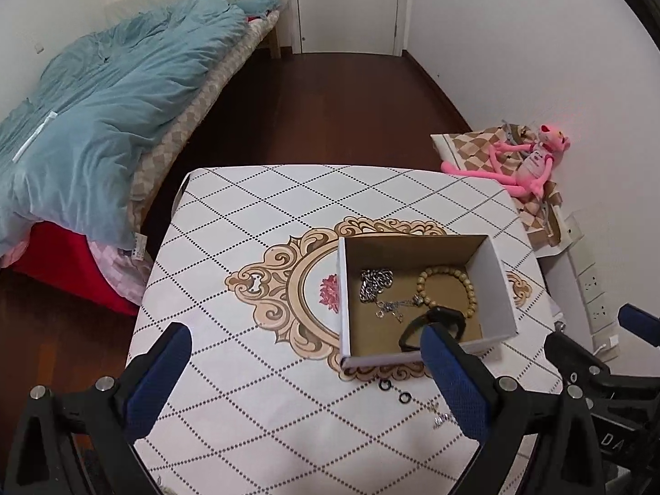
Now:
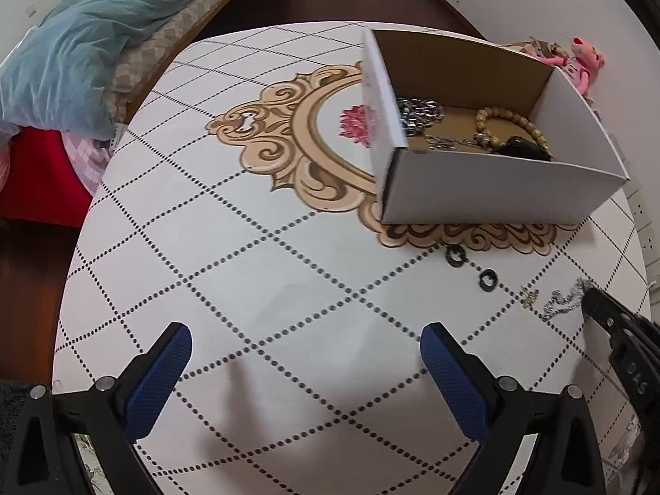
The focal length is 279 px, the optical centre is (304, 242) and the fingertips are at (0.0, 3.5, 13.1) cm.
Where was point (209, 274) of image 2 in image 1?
[239, 392]
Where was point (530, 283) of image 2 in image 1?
[435, 397]
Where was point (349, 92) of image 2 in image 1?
[328, 260]
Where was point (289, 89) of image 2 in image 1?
[285, 254]
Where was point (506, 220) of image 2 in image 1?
[423, 361]
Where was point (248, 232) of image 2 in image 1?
[262, 369]
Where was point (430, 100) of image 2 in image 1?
[385, 269]
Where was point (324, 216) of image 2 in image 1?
[307, 362]
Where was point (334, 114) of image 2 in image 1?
[316, 283]
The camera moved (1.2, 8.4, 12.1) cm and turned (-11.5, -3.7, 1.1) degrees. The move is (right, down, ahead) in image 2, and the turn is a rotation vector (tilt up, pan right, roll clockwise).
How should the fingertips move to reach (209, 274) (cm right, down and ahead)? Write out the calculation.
In image 1: (239, 392)
Lens distortion: too large to triangulate
Estimated depth: about 16.6 cm
Right of the camera: about -5.9 cm
Down from the camera: about 1.9 cm
From the fingertips = (right, down, depth) - fingertips = (-5.9, 1.9, 16.6) - (0.0, 3.5, 13.1) = (-5.9, -1.6, 3.5) cm
Is that point where the fingertips would close? no
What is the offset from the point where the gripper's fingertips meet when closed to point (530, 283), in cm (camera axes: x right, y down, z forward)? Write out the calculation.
In image 1: (435, 397)
Lens distortion: too large to triangulate
Estimated depth: about 13.6 cm
Right of the camera: about 14.8 cm
Down from the camera: about 2.6 cm
From the fingertips = (right, down, depth) - fingertips = (14.8, 2.6, 13.6) - (0.0, 3.5, 13.1) = (14.8, -0.9, 0.5) cm
Is that point where the fingertips would close? no
